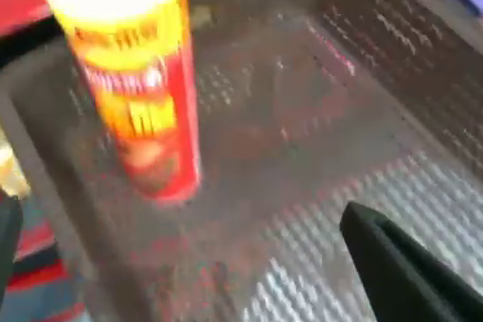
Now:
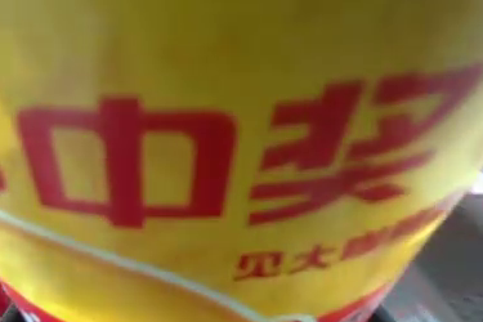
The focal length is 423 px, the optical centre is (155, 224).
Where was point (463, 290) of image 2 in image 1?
[423, 98]
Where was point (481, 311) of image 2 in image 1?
[440, 114]
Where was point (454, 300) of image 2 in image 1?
[416, 110]
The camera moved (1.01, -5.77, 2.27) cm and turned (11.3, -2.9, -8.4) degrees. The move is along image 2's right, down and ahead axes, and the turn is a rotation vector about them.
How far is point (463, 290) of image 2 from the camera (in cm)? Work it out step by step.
Same point in image 1: (423, 98)
Lens distortion: small
Corrected for the turn = (423, 98) rotated by (-11.3, 2.9, 8.4) degrees = (455, 223)
Parallax in y = 223 - 290 = -67 px
Pixels from centre = 223 - 224 = -1 px
Depth = (focal length * move down - pixels from centre * move ahead) / parallax = (423 * (-5.77) - (-1) * 2.27) / (-67) = (-2440.71 - (-2.27)) / (-67) = -2438.44 / (-67) = 36.4 cm
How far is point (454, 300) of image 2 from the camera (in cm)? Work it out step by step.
Same point in image 1: (416, 110)
Lens distortion: small
Corrected for the turn = (416, 110) rotated by (-11.3, 2.9, 8.4) degrees = (448, 234)
Parallax in y = 234 - 300 = -66 px
Pixels from centre = 234 - 224 = 10 px
Depth = (focal length * move down - pixels from centre * move ahead) / parallax = (423 * (-5.77) - 10 * 2.27) / (-66) = (-2440.71 - 22.7) / (-66) = -2463.41 / (-66) = 37.3 cm
